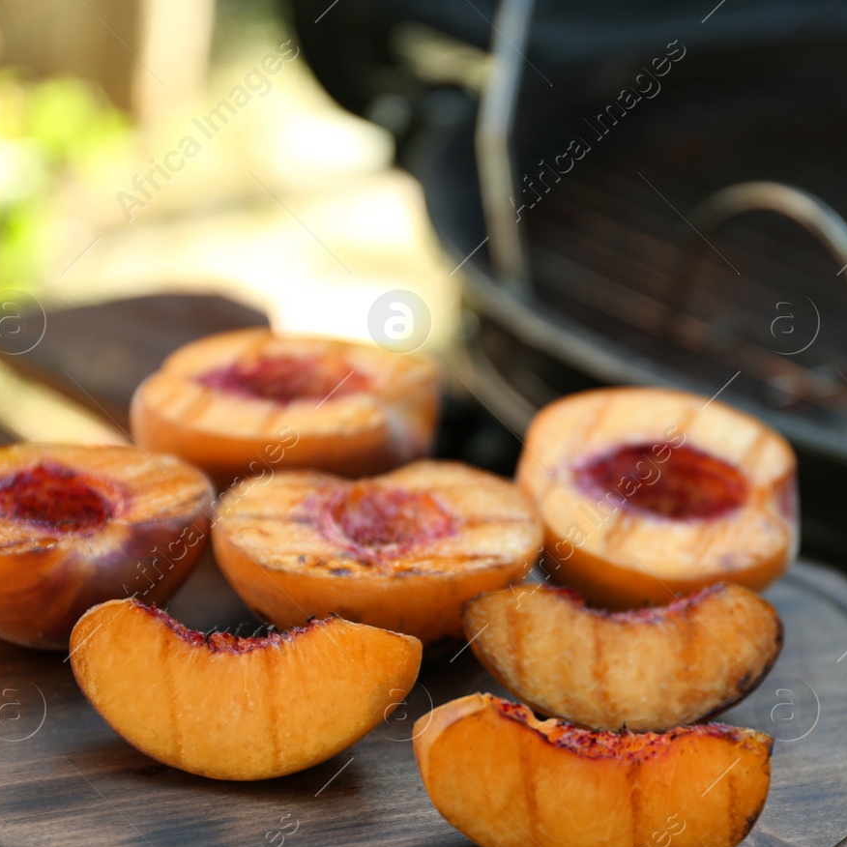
Depth check: which is nearer the camera, the grill handle located at <828, 237> or the grilled peach slice located at <591, 791>?
the grilled peach slice

Tell which is farther away: the spot at pixel <556, 644> or the spot at pixel <639, 235>.
the spot at pixel <639, 235>

Distance of the spot at pixel <458, 563> from the lens? Use centimeters.
approx. 47.8 cm

depth from camera for the spot at pixel <639, 537>
Use centimeters.
approx. 50.1 cm

